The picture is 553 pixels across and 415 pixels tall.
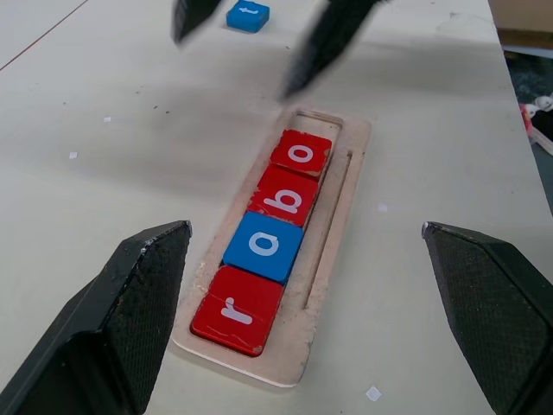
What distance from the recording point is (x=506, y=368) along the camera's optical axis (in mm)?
66

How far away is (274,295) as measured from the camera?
0.495 ft

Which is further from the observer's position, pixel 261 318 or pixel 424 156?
pixel 424 156

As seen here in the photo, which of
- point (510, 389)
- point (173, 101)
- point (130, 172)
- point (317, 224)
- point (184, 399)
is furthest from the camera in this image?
point (173, 101)

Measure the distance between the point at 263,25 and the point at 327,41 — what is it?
19.1 cm

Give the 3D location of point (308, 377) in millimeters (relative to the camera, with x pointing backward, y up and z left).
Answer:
(-140, -70, -13)

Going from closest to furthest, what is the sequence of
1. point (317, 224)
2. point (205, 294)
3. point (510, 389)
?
point (510, 389) < point (205, 294) < point (317, 224)

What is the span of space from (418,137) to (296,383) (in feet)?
0.57

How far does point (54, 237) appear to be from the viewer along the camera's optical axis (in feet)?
0.58

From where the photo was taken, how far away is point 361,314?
156mm

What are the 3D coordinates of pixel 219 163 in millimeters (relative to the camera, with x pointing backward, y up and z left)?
(-213, 28, 35)

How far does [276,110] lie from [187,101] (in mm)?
65

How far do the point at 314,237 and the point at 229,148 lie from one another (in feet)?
0.28

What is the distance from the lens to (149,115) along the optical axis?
237 mm

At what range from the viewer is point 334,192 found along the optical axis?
19.6 cm

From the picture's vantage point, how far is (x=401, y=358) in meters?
0.14

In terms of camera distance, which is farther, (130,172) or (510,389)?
(130,172)

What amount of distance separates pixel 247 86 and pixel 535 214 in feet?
0.68

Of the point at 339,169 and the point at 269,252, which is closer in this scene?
the point at 269,252

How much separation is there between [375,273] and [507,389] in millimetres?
103

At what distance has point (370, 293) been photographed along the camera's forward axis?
0.532 feet

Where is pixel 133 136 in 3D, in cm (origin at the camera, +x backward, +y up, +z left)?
(-22.4, 4.8, 9.4)

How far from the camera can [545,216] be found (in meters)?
0.19
